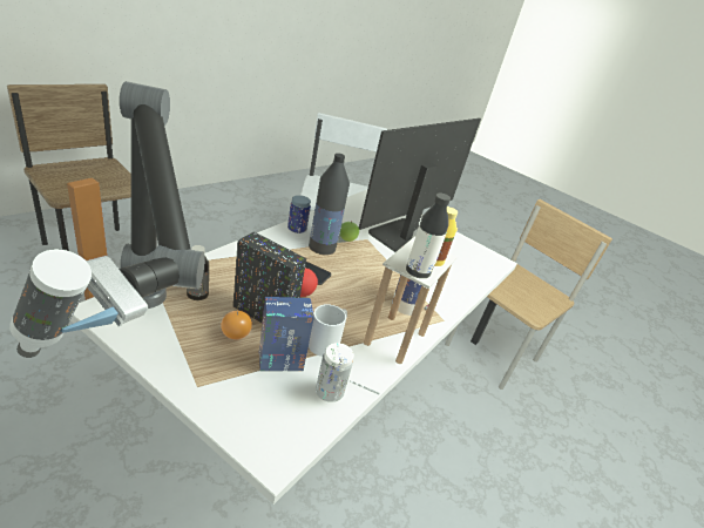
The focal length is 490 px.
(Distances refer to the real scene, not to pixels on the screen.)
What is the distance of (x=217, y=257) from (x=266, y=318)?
0.47 meters

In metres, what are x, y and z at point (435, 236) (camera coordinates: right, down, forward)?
(0.173, -0.057, 0.999)

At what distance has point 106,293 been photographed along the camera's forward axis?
0.78m

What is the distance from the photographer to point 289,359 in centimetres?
108.1

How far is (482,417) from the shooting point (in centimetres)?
233.2

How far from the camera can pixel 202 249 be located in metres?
1.19

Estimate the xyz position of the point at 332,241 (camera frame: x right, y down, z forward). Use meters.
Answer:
(-0.058, -0.070, 1.506)

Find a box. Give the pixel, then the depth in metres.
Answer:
[264, 273], 1.138 metres

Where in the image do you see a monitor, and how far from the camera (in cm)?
[413,176], 155.7 cm

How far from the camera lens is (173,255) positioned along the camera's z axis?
0.89m

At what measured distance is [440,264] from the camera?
3.657 feet

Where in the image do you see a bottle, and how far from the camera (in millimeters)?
(330, 208), 1434 millimeters

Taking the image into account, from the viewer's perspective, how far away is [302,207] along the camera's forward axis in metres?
1.54

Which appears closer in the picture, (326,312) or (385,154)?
(326,312)

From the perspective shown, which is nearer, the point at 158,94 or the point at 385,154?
the point at 158,94

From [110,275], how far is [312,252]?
77.3 cm

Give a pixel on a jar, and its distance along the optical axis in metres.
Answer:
[334, 372], 0.995 metres

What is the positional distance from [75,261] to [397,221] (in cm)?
124.6

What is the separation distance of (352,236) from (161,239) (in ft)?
2.52

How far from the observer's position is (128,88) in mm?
992

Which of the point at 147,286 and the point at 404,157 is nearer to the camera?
the point at 147,286
